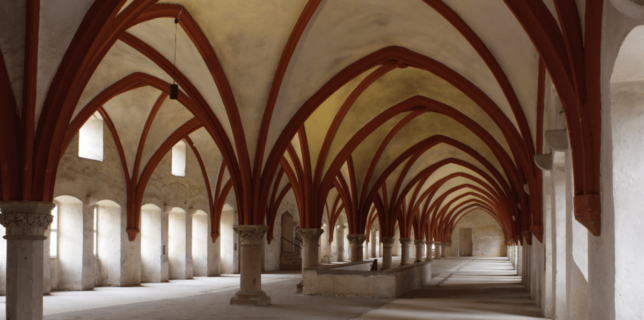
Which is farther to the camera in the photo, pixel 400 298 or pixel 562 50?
pixel 400 298

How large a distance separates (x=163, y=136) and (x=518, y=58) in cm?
1316

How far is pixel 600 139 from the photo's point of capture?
4793mm

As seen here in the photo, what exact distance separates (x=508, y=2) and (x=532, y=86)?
436cm

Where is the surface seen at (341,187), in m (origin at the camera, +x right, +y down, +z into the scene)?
(0.77, 1.09, 22.05)

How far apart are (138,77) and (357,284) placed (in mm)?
7827

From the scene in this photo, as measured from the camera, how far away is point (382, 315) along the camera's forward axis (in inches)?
419

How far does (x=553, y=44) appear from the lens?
574cm

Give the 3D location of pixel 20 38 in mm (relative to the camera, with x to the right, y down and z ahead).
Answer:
(-3919, -1574, 7129)

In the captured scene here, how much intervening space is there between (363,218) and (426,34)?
10.9 m

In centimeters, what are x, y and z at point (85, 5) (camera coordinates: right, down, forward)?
(-322, -210, 746)

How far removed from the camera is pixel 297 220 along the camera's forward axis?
32344 mm

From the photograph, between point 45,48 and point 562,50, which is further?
point 45,48

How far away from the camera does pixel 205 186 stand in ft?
79.2

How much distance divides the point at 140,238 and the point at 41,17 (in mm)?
14271

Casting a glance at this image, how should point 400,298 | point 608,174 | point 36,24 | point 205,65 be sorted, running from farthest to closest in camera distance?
point 400,298 → point 205,65 → point 36,24 → point 608,174

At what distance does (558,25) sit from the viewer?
5938 millimetres

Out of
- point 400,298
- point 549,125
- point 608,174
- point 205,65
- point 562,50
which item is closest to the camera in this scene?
point 608,174

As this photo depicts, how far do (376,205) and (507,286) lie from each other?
7.72 metres

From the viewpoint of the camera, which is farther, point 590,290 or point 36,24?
point 36,24

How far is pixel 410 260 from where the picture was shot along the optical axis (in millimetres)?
44500

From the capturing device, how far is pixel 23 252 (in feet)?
23.9

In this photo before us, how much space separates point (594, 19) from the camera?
4.68 m
